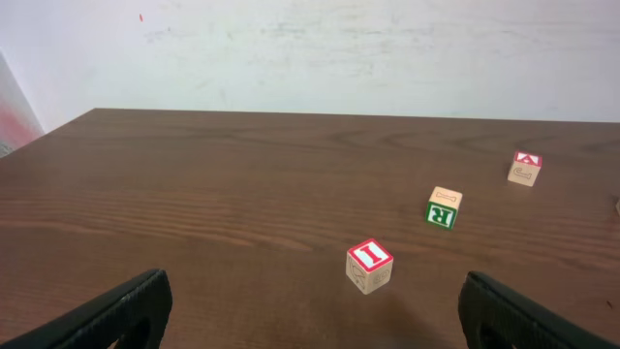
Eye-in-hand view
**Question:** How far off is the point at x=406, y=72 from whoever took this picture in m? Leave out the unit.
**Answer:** 0.573

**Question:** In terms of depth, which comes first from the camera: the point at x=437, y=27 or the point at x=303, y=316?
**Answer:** point at x=303, y=316

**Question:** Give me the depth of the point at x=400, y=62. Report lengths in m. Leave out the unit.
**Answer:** 0.566

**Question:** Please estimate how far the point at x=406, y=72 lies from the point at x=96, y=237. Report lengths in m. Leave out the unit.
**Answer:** 0.534

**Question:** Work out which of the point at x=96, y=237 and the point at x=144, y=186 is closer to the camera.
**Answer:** point at x=96, y=237

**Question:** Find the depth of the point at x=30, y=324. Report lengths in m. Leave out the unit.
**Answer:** 0.256

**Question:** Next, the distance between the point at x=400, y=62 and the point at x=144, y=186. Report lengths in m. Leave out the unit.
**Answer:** 0.465

